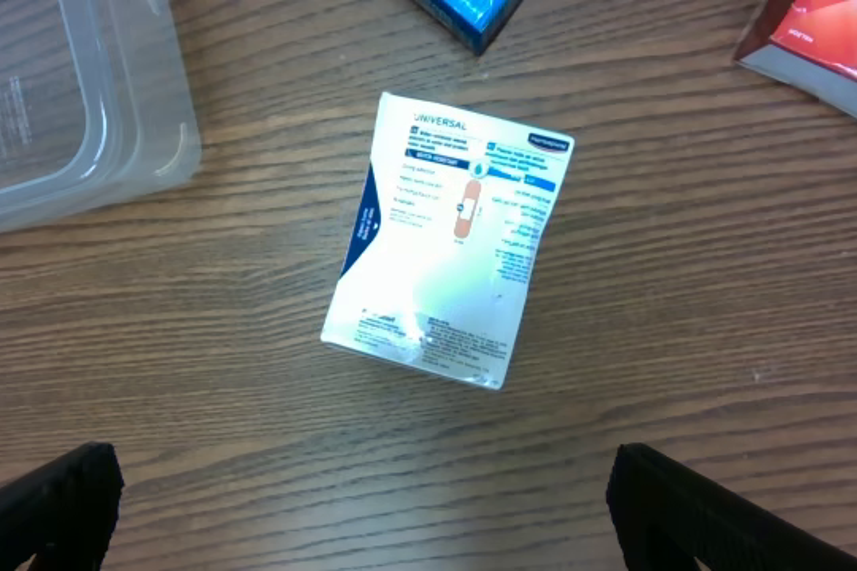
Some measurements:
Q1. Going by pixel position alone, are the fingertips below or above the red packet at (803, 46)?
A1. The fingertips appear below the red packet at (803, 46) in the photo.

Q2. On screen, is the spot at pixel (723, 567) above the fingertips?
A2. No.

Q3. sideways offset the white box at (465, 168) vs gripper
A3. Approximately 4.3 centimetres to the right.

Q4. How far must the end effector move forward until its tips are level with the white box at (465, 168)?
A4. About 13.6 centimetres along the axis.

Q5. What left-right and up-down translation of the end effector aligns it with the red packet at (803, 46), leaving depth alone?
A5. Needs 16.9 centimetres to the right and 7.2 centimetres up to point at the red packet at (803, 46).

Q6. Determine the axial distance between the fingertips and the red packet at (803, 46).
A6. 14.3 centimetres forward.

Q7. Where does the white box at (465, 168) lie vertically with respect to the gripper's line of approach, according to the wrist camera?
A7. 2.7 centimetres up in the wrist view.

